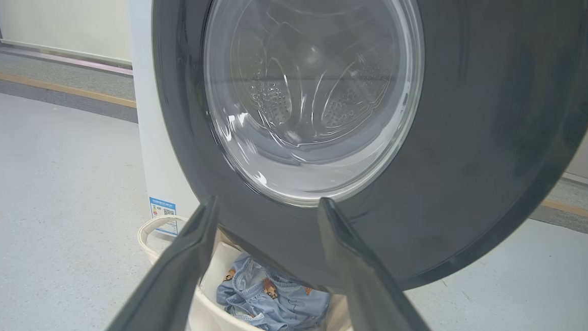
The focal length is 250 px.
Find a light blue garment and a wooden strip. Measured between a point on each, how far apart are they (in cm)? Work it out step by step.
Light blue garment: at (290, 315), depth ≈ 39.7 cm
Wooden strip: at (101, 98), depth ≈ 125.3 cm
Offset in the image plane ≈ 113.4 cm
Depth offset = 125.3 - 39.7 = 85.6 cm
Straight-line distance = sqrt(offset in the image plane^2 + depth offset^2) = sqrt(113.4^2 + 85.6^2) = 142.1 cm
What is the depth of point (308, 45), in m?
0.379
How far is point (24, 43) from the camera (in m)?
1.221
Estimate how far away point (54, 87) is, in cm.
122.8
